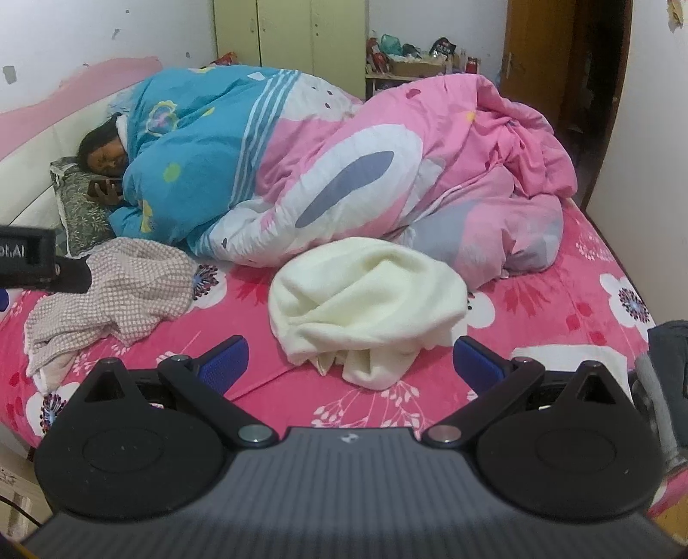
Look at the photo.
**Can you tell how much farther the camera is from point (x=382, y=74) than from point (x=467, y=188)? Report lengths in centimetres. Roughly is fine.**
116 centimeters

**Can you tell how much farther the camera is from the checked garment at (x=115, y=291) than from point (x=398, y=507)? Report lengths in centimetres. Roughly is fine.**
52 centimeters

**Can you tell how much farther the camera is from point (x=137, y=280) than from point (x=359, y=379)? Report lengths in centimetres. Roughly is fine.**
8 centimeters

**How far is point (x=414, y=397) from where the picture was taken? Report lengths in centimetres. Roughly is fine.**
49 centimeters

